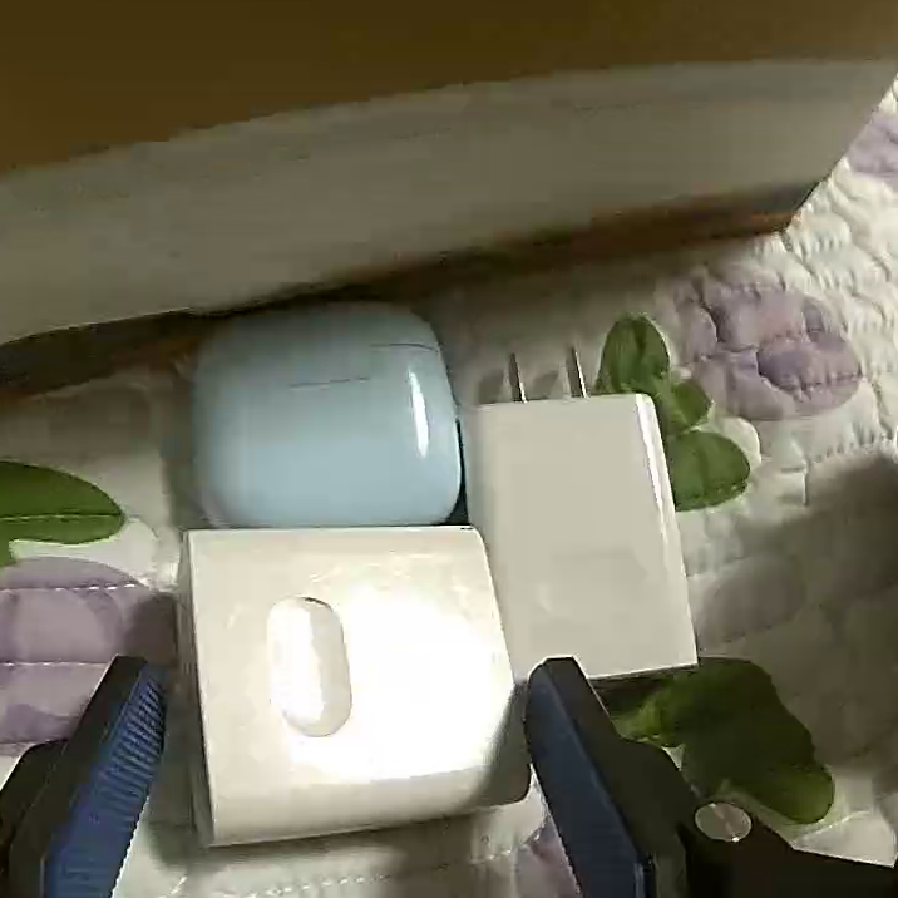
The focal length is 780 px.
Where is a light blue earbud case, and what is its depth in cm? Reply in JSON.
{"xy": [327, 437], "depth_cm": 13.5}
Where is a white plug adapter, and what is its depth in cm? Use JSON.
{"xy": [578, 537], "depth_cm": 13.0}
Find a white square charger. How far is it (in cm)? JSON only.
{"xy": [353, 681], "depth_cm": 11.2}
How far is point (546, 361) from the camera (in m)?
0.16
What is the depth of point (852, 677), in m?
0.12
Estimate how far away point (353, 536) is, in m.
0.12
